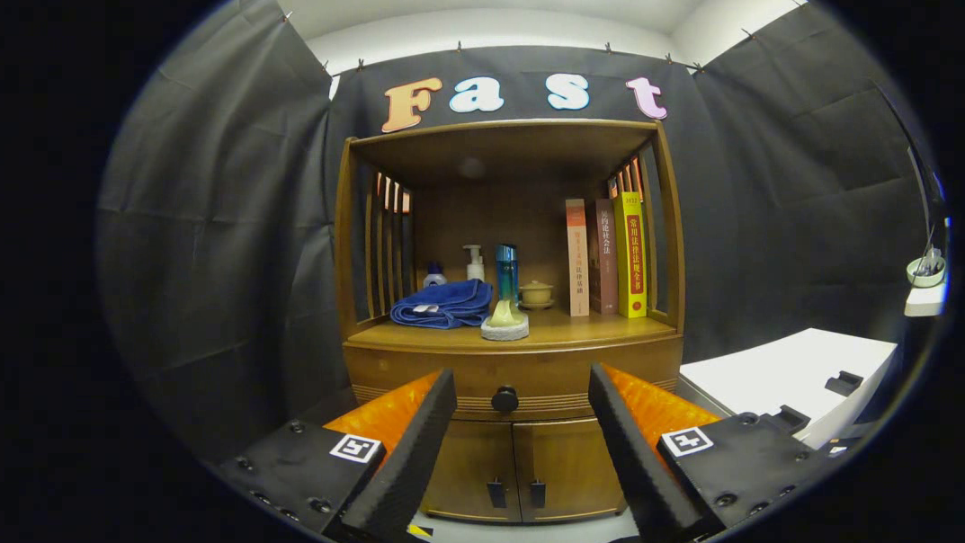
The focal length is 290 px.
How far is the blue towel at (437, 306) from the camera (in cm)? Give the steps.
Actual size ≈ 20.3 cm
Edges: (391, 311), (490, 301)
Size in pixels = sqrt((490 - 391)^2 + (311 - 301)^2) = 100 px
Depth = focal length * actual size / size in pixels = 290 * 20.3 / 100 = 58.9 cm
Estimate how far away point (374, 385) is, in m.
0.411
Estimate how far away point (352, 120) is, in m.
1.094
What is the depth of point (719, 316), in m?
0.995
